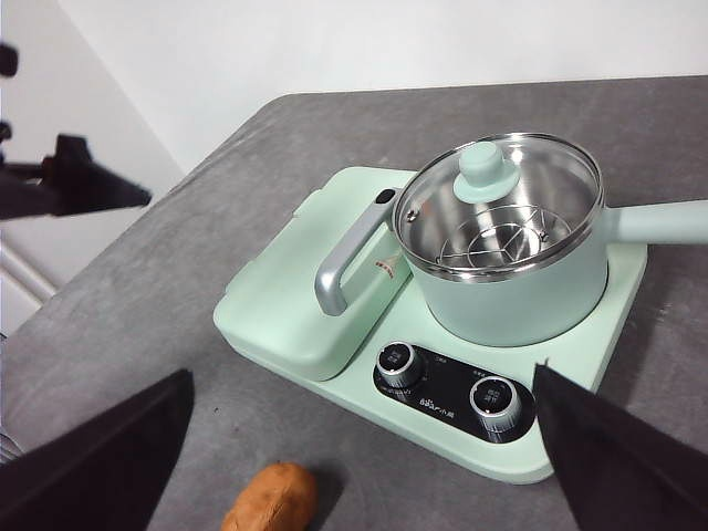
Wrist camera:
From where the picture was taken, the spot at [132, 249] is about 0.850m away.
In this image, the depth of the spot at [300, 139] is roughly 0.911m.
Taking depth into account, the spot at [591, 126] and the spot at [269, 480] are 0.551m apart.
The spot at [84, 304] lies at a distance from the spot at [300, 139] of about 0.451m.
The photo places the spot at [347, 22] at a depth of 0.866m.
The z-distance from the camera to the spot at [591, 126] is 0.630m.
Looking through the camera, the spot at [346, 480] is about 0.424m away.
